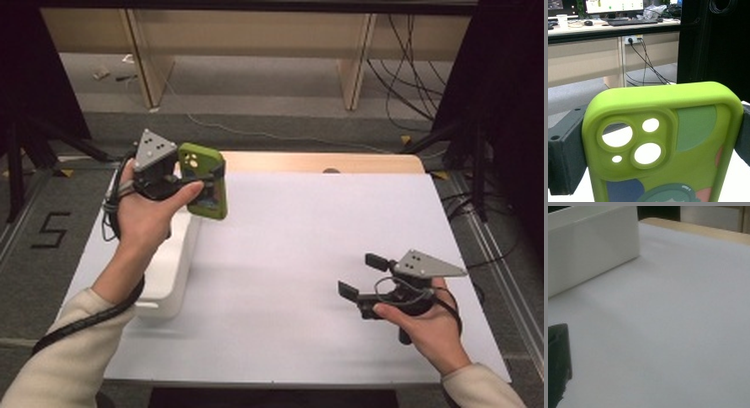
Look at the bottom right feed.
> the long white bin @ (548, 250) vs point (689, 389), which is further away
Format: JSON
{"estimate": "long white bin @ (548, 250)"}
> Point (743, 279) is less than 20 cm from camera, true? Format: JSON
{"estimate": false}
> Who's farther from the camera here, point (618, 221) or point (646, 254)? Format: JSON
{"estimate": "point (646, 254)"}
